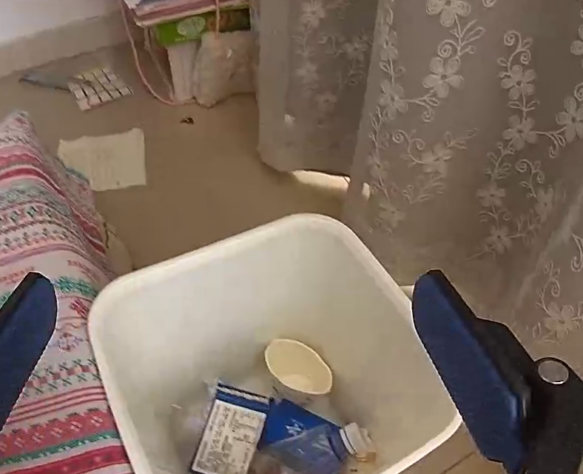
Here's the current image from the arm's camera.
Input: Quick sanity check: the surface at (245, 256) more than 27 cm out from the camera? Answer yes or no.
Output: Yes.
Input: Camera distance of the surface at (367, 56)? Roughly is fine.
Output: 60 cm.
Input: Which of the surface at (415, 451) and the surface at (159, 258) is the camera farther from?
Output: The surface at (159, 258).
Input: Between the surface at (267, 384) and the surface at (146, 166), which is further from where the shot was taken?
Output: The surface at (146, 166).
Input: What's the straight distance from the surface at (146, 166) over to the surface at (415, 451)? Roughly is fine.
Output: 70 cm.
